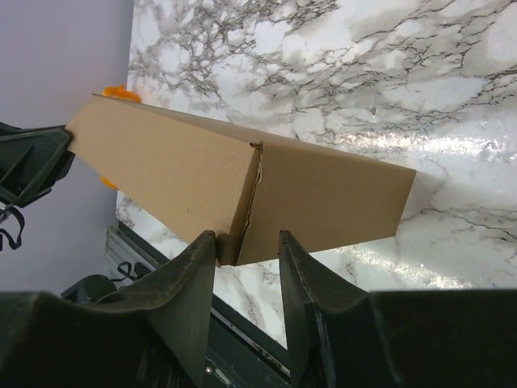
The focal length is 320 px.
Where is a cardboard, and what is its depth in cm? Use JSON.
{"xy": [245, 183], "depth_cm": 14.3}
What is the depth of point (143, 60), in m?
0.651
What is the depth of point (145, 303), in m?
0.069
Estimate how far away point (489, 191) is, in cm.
22.7
